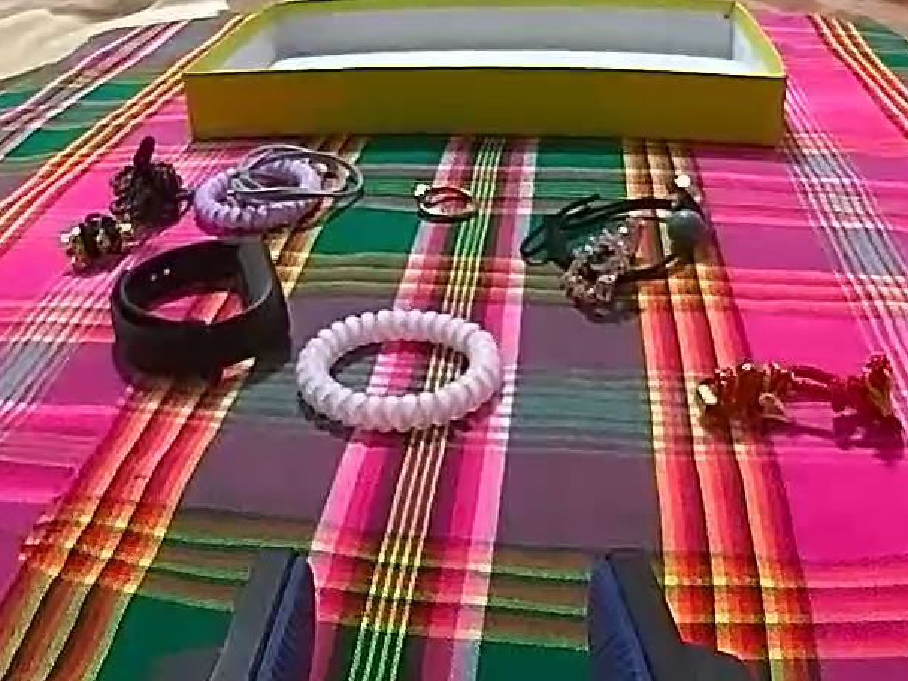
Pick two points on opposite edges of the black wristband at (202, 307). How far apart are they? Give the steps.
Real size ≈ 5.3 cm
Edge pixels: (112, 318), (286, 298)
Size in pixels = √((286 − 112)² + (318 − 298)²) = 175 px
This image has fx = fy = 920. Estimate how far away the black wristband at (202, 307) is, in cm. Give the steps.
Depth = focal length × real size / size in pixels = 920 × 5.3 / 175 = 27.9 cm
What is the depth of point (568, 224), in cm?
32.6
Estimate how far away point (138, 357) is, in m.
0.265
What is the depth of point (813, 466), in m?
0.215
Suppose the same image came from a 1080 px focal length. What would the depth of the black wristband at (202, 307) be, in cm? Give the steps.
Depth = focal length × real size / size in pixels = 1080 × 5.3 / 175 = 32.7 cm
